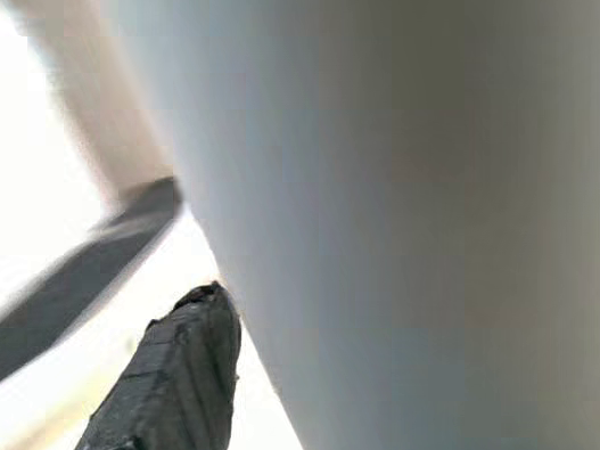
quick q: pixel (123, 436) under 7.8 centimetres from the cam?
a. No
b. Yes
b. Yes
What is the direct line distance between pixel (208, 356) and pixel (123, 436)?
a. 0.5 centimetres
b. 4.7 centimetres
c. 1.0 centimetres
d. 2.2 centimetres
d. 2.2 centimetres
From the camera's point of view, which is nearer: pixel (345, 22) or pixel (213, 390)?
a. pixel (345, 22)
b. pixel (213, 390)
a. pixel (345, 22)
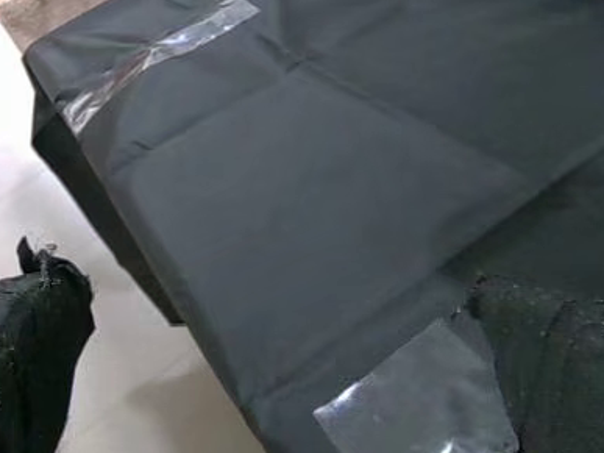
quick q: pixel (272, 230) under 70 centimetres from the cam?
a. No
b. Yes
b. Yes
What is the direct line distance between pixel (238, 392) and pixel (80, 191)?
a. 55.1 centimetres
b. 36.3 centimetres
a. 55.1 centimetres
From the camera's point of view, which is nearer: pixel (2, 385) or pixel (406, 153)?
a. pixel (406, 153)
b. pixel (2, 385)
b. pixel (2, 385)
